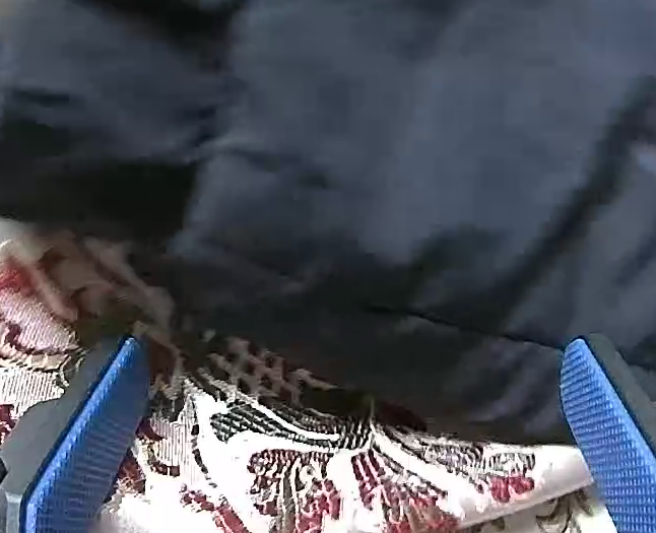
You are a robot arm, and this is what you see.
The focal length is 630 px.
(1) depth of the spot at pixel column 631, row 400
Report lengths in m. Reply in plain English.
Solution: The spot at pixel column 631, row 400 appears at a camera distance of 0.091 m.
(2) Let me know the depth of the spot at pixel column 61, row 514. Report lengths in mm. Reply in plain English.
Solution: The camera is separated from the spot at pixel column 61, row 514 by 75 mm.
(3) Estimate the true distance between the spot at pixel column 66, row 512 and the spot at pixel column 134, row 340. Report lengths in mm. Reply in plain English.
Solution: A straight line from the spot at pixel column 66, row 512 to the spot at pixel column 134, row 340 would be 38 mm long.
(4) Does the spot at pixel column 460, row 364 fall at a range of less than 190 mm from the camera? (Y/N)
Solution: Y
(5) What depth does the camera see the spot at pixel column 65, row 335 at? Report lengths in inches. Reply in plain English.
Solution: The estimated depth of the spot at pixel column 65, row 335 from the camera is 4.6 in.
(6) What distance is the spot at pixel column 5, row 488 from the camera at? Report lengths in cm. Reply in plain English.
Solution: The spot at pixel column 5, row 488 lies at roughly 7.1 cm from the camera.
